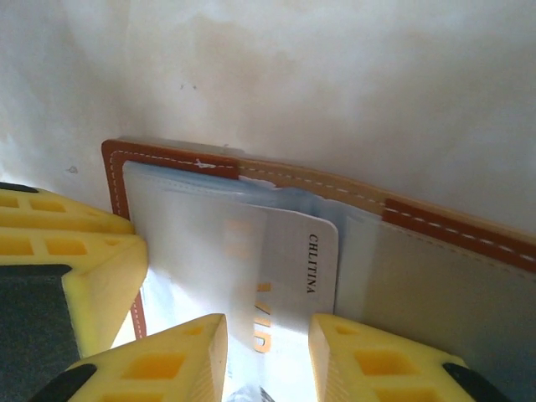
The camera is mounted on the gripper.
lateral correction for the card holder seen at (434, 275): 39 mm to the right
